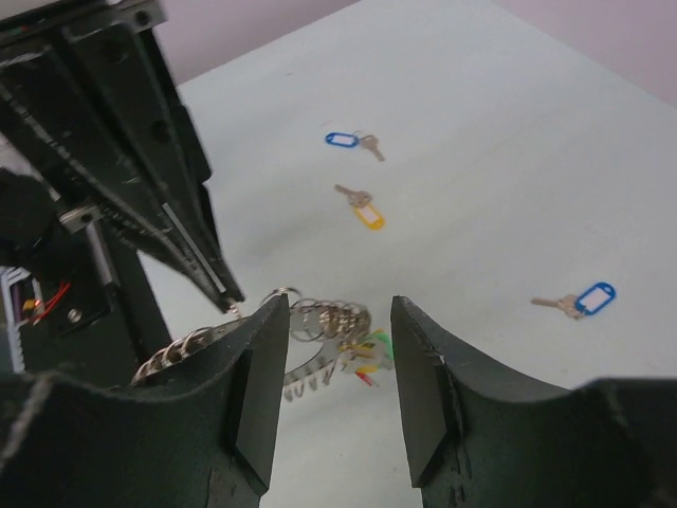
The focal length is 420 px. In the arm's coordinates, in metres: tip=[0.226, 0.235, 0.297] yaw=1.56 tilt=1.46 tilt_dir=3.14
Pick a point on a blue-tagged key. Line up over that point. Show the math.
Blue-tagged key: at (600, 295)
Where the gripper would land: (377, 437)
Gap right in the image ~ 0.239 m
Gap up in the image ~ 0.130 m
Image right, in the arm's axes = (cos(yaw), sin(yaw)) = (cos(1.56), sin(1.56)) = (0.011, 1.000)
Image up, in the arm's axes = (-sin(yaw), cos(yaw)) = (-1.000, 0.011)
Move = gap right * image right + gap up * image up = 0.239 * (0.011, 1.000) + 0.130 * (-1.000, 0.011) = (-0.127, 0.240) m
Target = tip + move = (0.226, 0.235) + (-0.127, 0.240) = (0.099, 0.475) m
Distance to move = sqrt((-0.127)**2 + 0.240**2) = 0.272 m
Lined up already (within 0.02 m)? 0.272 >= 0.02, so no
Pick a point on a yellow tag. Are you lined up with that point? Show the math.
Yellow tag: at (367, 214)
Where the gripper would land: (377, 437)
Gap right in the image ~ 0.000 m
Gap up in the image ~ 0.257 m
Image right, in the arm's axes = (cos(yaw), sin(yaw)) = (cos(1.56), sin(1.56)) = (0.011, 1.000)
Image up, in the arm's axes = (-sin(yaw), cos(yaw)) = (-1.000, 0.011)
Move = gap right * image right + gap up * image up = 0.000 * (0.011, 1.000) + 0.257 * (-1.000, 0.011) = (-0.257, 0.003) m
Target = tip + move = (0.226, 0.235) + (-0.257, 0.003) = (-0.031, 0.238) m
Distance to move = sqrt((-0.257)**2 + 0.003**2) = 0.257 m
Lined up (within 0.02 m)? 0.257 >= 0.02, so no
